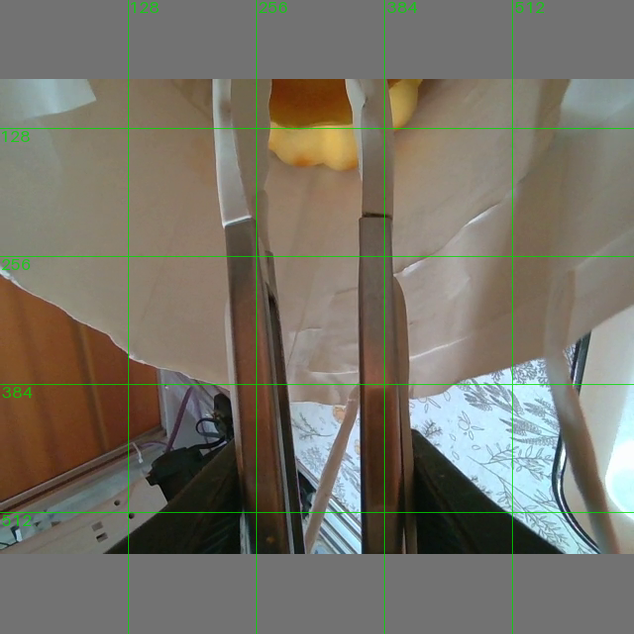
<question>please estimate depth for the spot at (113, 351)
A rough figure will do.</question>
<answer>approximately 65 centimeters</answer>
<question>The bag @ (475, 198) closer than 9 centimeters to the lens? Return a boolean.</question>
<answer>false</answer>
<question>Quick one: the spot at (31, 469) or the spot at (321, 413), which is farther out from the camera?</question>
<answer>the spot at (31, 469)</answer>
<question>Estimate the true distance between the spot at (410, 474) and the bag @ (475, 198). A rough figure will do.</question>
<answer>approximately 20 centimeters</answer>
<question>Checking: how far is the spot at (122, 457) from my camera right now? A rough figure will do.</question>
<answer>approximately 75 centimeters</answer>
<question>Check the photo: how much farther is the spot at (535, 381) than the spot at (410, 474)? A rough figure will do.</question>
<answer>approximately 16 centimeters</answer>
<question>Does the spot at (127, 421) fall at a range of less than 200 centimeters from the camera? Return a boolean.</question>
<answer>true</answer>
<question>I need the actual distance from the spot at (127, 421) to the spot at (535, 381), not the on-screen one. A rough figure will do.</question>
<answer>approximately 74 centimeters</answer>
